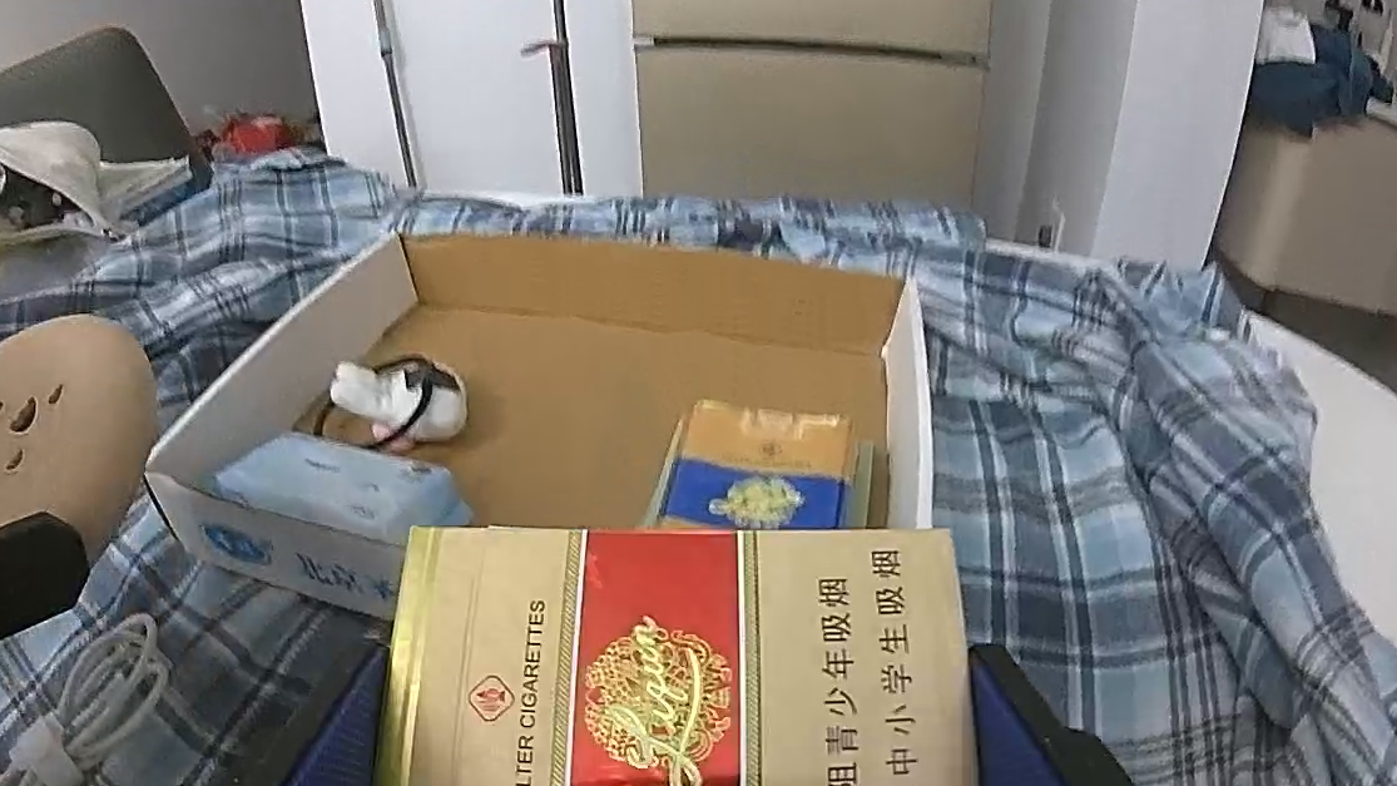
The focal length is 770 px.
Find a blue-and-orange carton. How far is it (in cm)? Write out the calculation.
Pixel: (759, 469)
Edge pixels: (666, 459), (851, 478)
Apparent size = sqrt((851 - 666)**2 + (478 - 459)**2) = 186 px
True size ~ 5.6 cm
Distance = focal length * true size / apparent size = 770 * 5.6 / 186 = 23.2 cm
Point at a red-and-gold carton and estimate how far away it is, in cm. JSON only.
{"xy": [672, 713], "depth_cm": 10.0}
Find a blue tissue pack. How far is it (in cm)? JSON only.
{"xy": [346, 488], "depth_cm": 21.9}
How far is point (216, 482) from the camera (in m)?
0.22
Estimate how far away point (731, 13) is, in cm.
97.4
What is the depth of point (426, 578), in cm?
11.2
